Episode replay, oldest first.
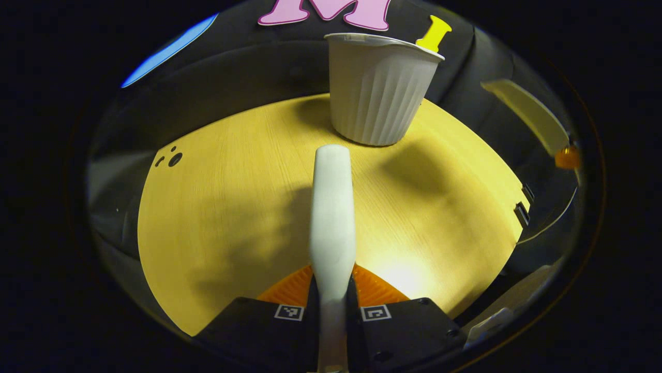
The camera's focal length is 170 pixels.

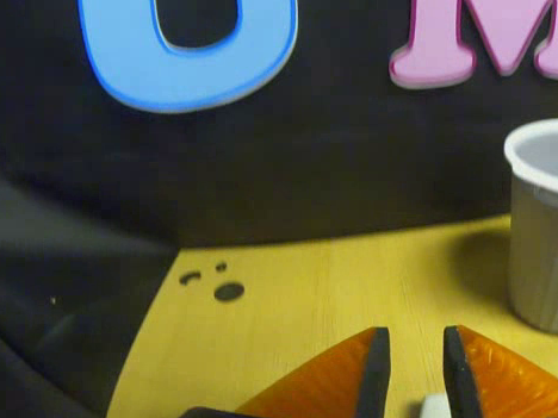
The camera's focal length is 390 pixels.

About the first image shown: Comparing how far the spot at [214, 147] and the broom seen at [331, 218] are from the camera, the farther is the spot at [214, 147].
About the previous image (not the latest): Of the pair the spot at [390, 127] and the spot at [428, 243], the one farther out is the spot at [390, 127].
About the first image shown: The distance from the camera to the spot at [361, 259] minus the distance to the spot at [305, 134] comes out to -14.0 centimeters.
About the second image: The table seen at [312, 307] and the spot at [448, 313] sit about 19.2 centimeters from each other.
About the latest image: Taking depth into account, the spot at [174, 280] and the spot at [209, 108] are 35.4 centimeters apart.
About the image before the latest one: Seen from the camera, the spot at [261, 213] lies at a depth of 22.8 centimeters.
